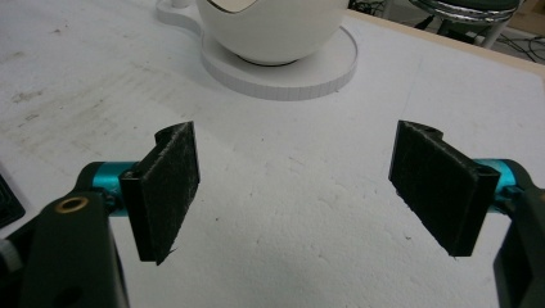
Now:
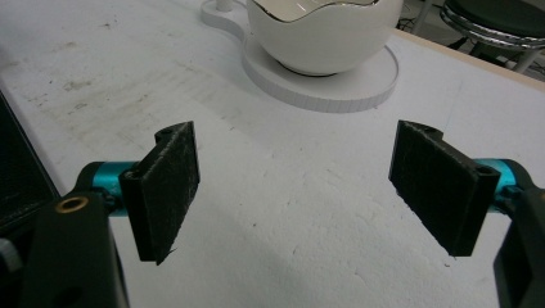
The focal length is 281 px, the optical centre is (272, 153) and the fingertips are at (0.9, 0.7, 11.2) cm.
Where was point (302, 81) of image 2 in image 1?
[261, 71]
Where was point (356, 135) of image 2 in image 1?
[318, 120]
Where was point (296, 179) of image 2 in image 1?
[258, 169]
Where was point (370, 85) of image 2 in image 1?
[330, 69]
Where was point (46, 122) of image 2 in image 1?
out of view
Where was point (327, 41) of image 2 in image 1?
[278, 29]
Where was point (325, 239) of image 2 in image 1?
[289, 226]
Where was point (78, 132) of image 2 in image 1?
[30, 144]
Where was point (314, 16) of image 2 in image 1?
[261, 3]
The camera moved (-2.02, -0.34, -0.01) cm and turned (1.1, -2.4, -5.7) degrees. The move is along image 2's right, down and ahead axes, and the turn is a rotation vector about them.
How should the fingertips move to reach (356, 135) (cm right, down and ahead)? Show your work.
Same point in image 1: (318, 120)
Lens distortion: small
Corrected for the turn = (318, 120) rotated by (-1.1, 2.4, 5.7) degrees = (333, 131)
Disparity in x = 333 - 356 = -23 px
Pixels from centre = 333 - 272 = 61 px
Depth = (focal length · move right - pixels from centre · move ahead) / disparity = (281 · (-2.02) - 61 · (-0.01)) / (-23) = (-567.62 - (-0.61)) / (-23) = -567.01 / (-23) = 24.7 cm
Right of the camera = (x - centre x) · depth / focal length = (356 - 272) · 24.7 / 281 = 7.4 cm
Down from the camera = (y - centre y) · depth / focal length = (135 - 153) · 24.7 / 281 = -1.6 cm
From the fingertips = (right, down, depth) - fingertips = (7.4, -1.6, 24.7) - (0.9, 0.7, 11.2) = (6.5, -2.3, 13.5) cm
If I closed now, would that point be between the fingertips? no
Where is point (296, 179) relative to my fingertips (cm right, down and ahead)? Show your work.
Same point in image 1: (258, 169)
Lens distortion: small
Corrected for the turn = (258, 169) rotated by (-1.1, 2.4, 5.7) degrees = (268, 174)
Disparity in x = 268 - 296 = -28 px
Pixels from centre = 268 - 272 = -4 px
Depth = (focal length · move right - pixels from centre · move ahead) / disparity = (281 · (-2.02) - (-4) · (-0.01)) / (-28) = (-567.62 - 0.04) / (-28) = -567.66 / (-28) = 20.3 cm
Right of the camera = (x - centre x) · depth / focal length = (296 - 272) · 20.3 / 281 = 1.7 cm
Down from the camera = (y - centre y) · depth / focal length = (179 - 153) · 20.3 / 281 = 1.9 cm
From the fingertips = (right, down, depth) - fingertips = (1.7, 1.9, 20.3) - (0.9, 0.7, 11.2) = (0.8, 1.2, 9.1) cm
If I closed now, would that point be between the fingertips? no
